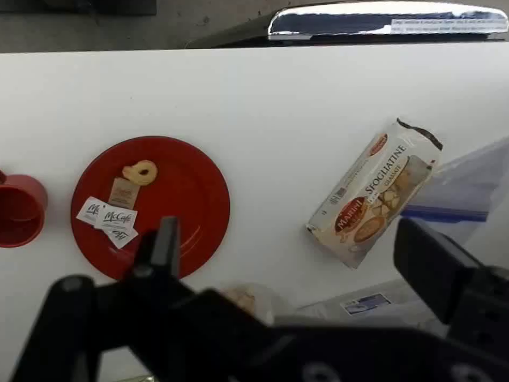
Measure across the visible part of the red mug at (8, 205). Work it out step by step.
Physical span ≈ 10.6 cm
Edge pixels: (0, 246), (16, 174)
Apparent span = √((16 − 0)² + (246 − 174)²) = 74 px
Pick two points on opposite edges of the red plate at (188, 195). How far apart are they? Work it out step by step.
Physical span ≈ 25.4 cm
Edge pixels: (71, 209), (229, 204)
Apparent span = √((229 − 71)² + (209 − 204)²) = 158 px
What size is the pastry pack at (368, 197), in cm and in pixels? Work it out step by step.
Physical span ≈ 25.5 cm
Edge pixels: (326, 250), (424, 129)
Apparent span = √((424 − 326)² + (250 − 129)²) = 156 px
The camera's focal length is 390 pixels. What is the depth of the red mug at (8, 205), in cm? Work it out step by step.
Distance from the camera = focal length × physical span / apparent span = 390 × 10.6 / 74 = 55.9 cm
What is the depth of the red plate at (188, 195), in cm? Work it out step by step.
Distance from the camera = focal length × physical span / apparent span = 390 × 25.4 / 158 = 62.7 cm
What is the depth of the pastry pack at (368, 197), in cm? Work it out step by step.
Distance from the camera = focal length × physical span / apparent span = 390 × 25.5 / 156 = 63.8 cm
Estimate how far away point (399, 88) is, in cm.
68.9
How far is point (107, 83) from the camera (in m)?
0.587
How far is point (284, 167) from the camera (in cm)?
68.6
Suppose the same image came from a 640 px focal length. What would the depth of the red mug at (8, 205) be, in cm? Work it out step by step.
Distance from the camera = focal length × physical span / apparent span = 640 × 10.6 / 74 = 91.7 cm
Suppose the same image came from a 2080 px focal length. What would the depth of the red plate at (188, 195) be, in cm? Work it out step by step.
Distance from the camera = focal length × physical span / apparent span = 2080 × 25.4 / 158 = 334.4 cm
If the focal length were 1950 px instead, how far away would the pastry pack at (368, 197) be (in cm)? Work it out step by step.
Distance from the camera = focal length × physical span / apparent span = 1950 × 25.5 / 156 = 318.8 cm
